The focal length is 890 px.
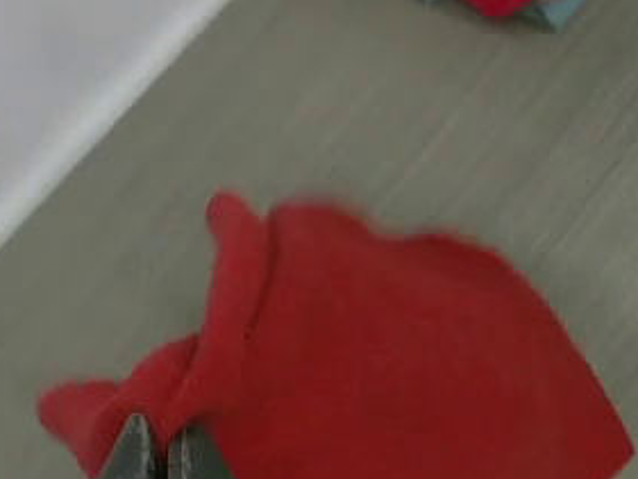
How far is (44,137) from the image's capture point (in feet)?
2.07

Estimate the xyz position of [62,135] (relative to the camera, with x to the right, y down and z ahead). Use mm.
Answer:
(-187, -77, 642)

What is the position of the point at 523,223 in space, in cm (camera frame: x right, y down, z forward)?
(12.8, -0.9, 59.6)

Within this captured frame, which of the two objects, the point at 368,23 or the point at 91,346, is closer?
the point at 91,346

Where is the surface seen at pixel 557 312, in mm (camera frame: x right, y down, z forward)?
(143, 45, 566)

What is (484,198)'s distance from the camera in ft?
1.99

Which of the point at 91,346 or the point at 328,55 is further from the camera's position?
the point at 328,55

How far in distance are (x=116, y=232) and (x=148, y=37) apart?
0.15 metres

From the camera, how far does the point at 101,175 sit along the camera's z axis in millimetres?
639

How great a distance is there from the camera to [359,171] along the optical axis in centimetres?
62.2

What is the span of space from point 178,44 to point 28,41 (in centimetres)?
13.9

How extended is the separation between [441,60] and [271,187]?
150 mm

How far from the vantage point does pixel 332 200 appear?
0.61 m

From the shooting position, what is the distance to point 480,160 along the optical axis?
0.62m

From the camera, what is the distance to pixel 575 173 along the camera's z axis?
23.96 inches

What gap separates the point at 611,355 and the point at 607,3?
0.26m

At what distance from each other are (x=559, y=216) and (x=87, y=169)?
32.5cm

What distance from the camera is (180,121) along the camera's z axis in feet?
2.14

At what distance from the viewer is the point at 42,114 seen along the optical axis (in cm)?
61.6

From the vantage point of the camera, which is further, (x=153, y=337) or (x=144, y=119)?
(x=144, y=119)

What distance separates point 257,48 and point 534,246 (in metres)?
0.25
